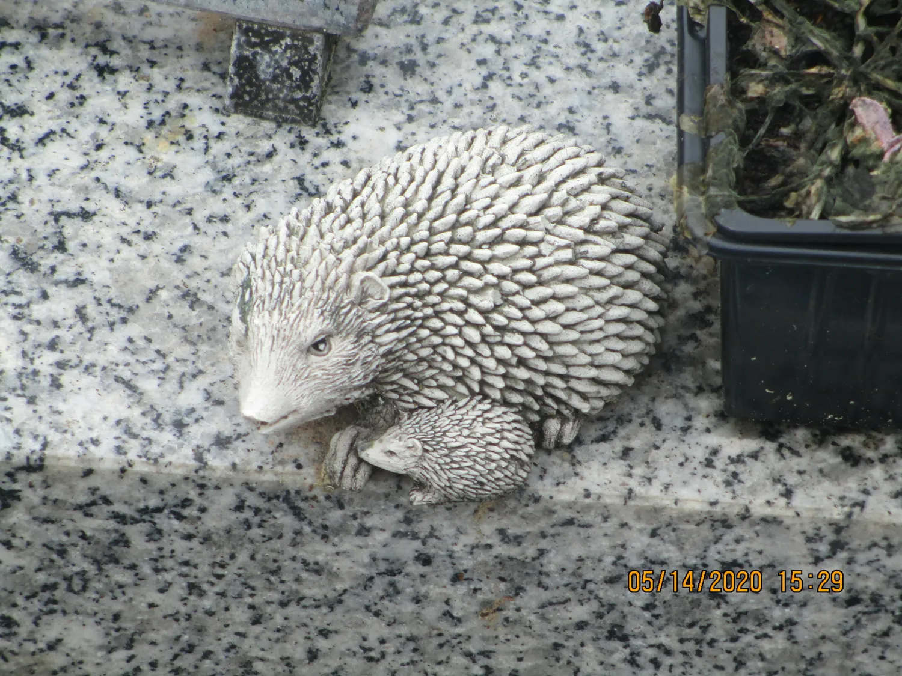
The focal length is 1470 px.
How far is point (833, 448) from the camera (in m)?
0.618
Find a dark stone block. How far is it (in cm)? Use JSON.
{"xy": [278, 72], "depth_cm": 68.6}
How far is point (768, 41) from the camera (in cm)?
56.1
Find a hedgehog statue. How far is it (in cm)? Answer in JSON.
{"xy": [453, 306], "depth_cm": 56.0}
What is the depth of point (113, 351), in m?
0.641
